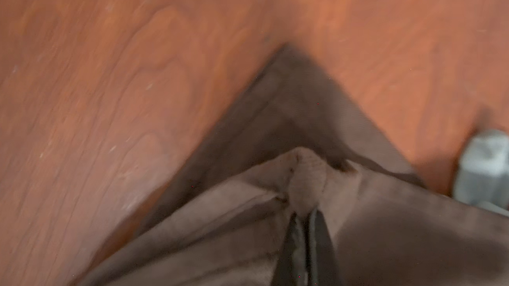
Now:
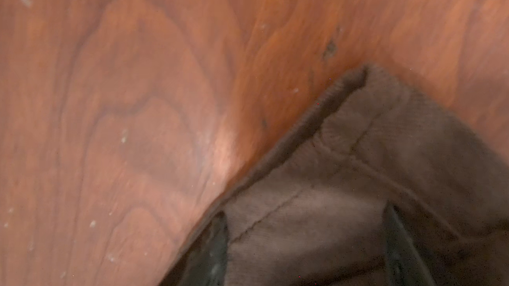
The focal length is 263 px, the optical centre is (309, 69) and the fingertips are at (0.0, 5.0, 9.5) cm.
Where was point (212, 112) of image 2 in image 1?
[205, 71]
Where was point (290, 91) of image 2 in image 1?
[247, 59]
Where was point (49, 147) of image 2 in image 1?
[97, 92]
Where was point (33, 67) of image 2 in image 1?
[102, 42]
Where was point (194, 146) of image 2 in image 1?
[191, 91]
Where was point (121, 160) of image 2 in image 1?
[144, 100]
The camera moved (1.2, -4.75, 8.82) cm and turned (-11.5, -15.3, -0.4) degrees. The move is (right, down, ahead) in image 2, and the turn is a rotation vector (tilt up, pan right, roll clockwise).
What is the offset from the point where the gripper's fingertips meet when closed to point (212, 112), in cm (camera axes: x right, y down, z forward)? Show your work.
Same point in image 1: (205, 71)
Lens distortion: small
Without the rotation = (205, 71) rotated by (11.5, 15.3, 0.4) degrees = (279, 18)
Disparity in y = 18 − 112 = -94 px
Pixels from centre = 18 − 69 = -51 px
Depth = (focal length × move down − pixels from centre × move ahead) ÷ disparity = (263 × (-4.75) − (-51) × 8.82) ÷ (-94) = (-1249.25 − (-449.82)) ÷ (-94) = -799.43 ÷ (-94) = 8.5 cm
Right of the camera = (x − centre x) × depth ÷ focal length = (212 − 309) × 8.5 ÷ 263 = -3.1 cm
Down from the camera = (y − centre y) × depth ÷ focal length = (112 − 69) × 8.5 ÷ 263 = 1.4 cm
From the fingertips = (right, down, depth) − fingertips = (-3.1, 1.4, 8.5) − (0.0, 5.0, 9.5) = (-3.1, -3.6, -1.0) cm
Would closing now pinch that exact spot? no
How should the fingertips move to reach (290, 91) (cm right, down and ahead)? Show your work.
Same point in image 1: (247, 59)
Lens distortion: small
Without the rotation = (247, 59) rotated by (11.5, 15.3, 0.4) degrees = (318, 5)
Disparity in y = 5 − 91 = -86 px
Pixels from centre = 5 − 69 = -64 px
Depth = (focal length × move down − pixels from centre × move ahead) ÷ disparity = (263 × (-4.75) − (-64) × 8.82) ÷ (-86) = (-1249.25 − (-564.48)) ÷ (-86) = -684.77 ÷ (-86) = 8.0 cm
Right of the camera = (x − centre x) × depth ÷ focal length = (290 − 309) × 8.0 ÷ 263 = -0.6 cm
Down from the camera = (y − centre y) × depth ÷ focal length = (91 − 69) × 8.0 ÷ 263 = 0.7 cm
From the fingertips = (right, down, depth) − fingertips = (-0.6, 0.7, 8.0) − (0.0, 5.0, 9.5) = (-0.6, -4.3, -1.5) cm
Would closing now pinch that exact spot? no
